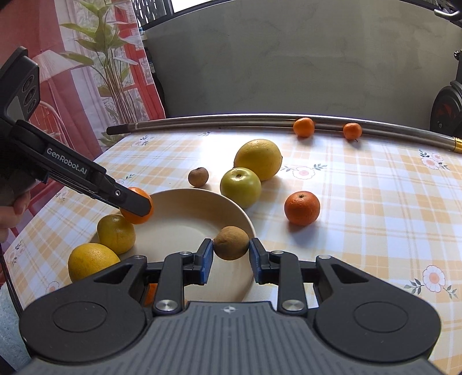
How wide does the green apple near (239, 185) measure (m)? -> About 0.045 metres across.
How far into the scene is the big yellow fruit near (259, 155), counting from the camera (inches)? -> Roughly 9.9 inches from the viewpoint.
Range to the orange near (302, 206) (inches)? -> Maybe 7.8 inches.
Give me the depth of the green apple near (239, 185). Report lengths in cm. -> Roughly 22.7 centimetres from the viewpoint.
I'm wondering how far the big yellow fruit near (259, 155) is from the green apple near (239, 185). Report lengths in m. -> My estimate is 0.050 metres.
